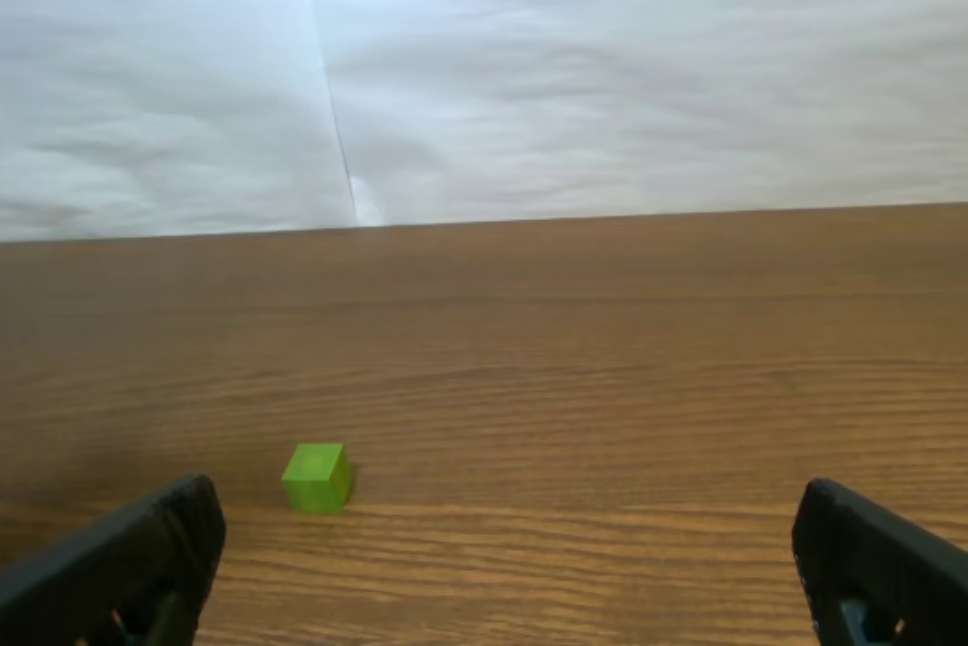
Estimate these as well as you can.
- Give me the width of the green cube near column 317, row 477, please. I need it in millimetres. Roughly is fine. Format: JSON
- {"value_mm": 37}
